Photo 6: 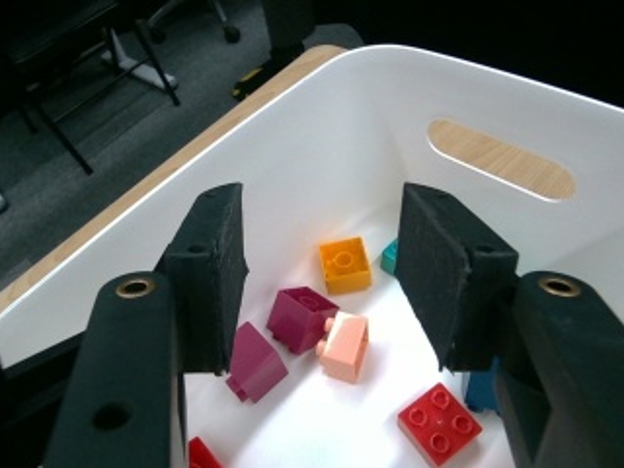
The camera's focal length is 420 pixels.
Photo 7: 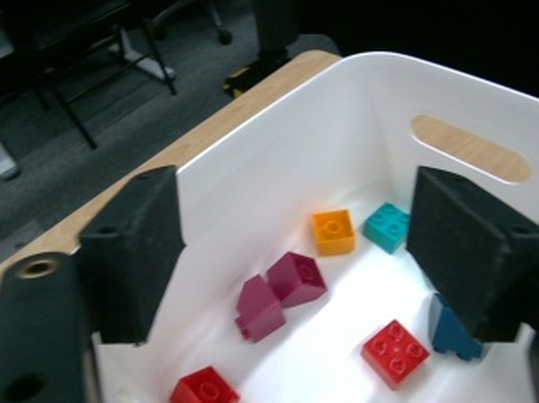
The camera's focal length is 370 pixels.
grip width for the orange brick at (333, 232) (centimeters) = 3
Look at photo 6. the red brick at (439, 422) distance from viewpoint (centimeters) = 23
